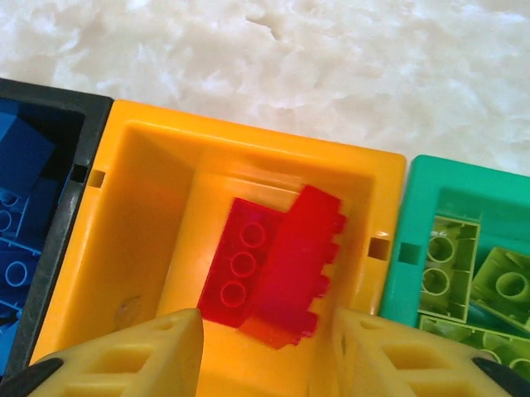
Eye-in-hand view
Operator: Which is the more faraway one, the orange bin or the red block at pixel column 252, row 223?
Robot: I think the orange bin.
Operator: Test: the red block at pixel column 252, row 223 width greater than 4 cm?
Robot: no
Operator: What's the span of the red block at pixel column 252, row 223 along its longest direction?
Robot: I'd put the red block at pixel column 252, row 223 at 5 cm.
